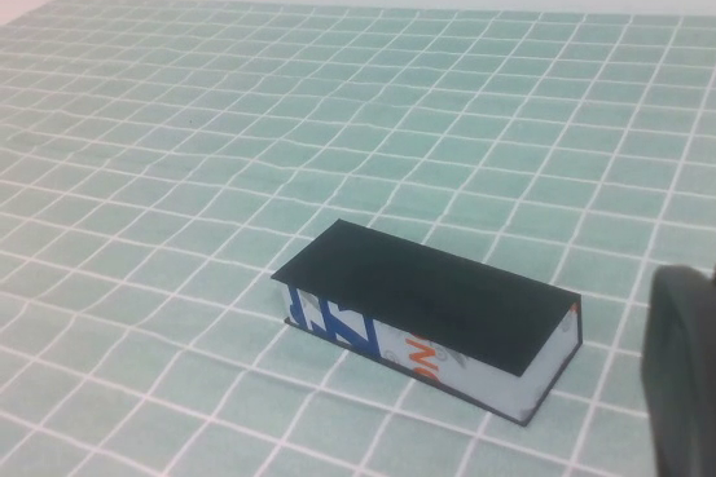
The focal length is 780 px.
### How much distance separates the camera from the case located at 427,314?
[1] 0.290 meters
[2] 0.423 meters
2

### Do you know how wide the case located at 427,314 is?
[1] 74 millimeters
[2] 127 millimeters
1

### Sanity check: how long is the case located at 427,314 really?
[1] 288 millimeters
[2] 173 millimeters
2

